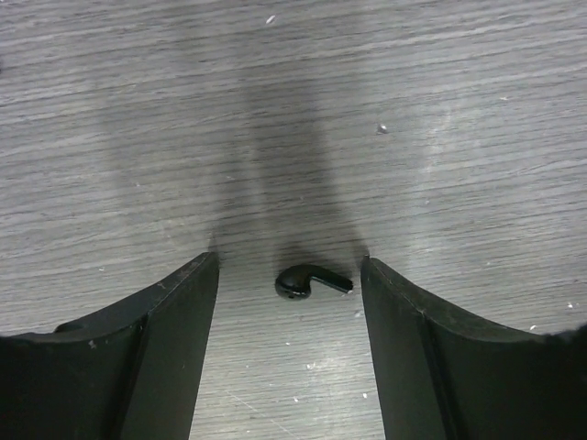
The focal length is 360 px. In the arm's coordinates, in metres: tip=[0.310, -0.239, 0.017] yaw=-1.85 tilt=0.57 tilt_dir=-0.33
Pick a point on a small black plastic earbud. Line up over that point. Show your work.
Small black plastic earbud: at (292, 283)
Spot straight below the gripper: (288, 260)
Offset right in the image ≈ 0.002 m
Offset up in the image ≈ -0.009 m
Image right, in the arm's axes = (cos(yaw), sin(yaw)) = (cos(-1.85), sin(-1.85)) = (-0.276, -0.961)
Image up, in the arm's axes = (-sin(yaw), cos(yaw)) = (0.961, -0.276)
Move = offset right × image right + offset up × image up = 0.002 × (-0.276, -0.961) + (-0.009) × (0.961, -0.276) = (-0.009, 0.001) m
New position = tip + move = (0.310, -0.239) + (-0.009, 0.001) = (0.301, -0.238) m
Distance to move = √((-0.009)² + 0.001²) = 0.009 m
Lined up already (within 0.02 m)? 0.009 < 0.02, so yes
